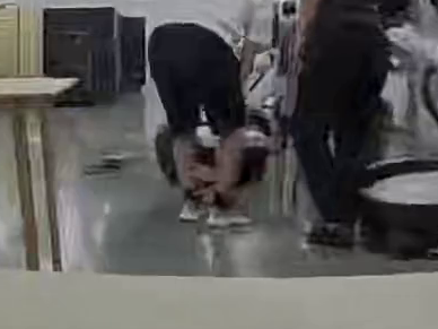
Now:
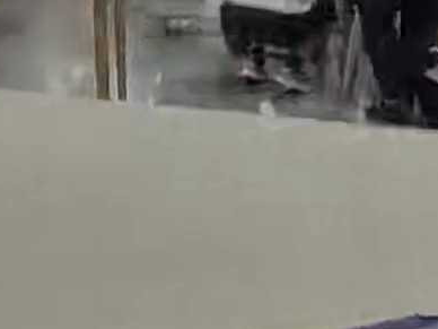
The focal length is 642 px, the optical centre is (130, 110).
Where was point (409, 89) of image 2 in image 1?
[349, 209]
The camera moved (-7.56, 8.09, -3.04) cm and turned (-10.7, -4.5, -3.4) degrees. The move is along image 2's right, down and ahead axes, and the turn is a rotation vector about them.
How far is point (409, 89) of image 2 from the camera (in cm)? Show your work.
In image 1: (349, 209)
Lens distortion: too large to triangulate
Depth ≈ 264.3 cm
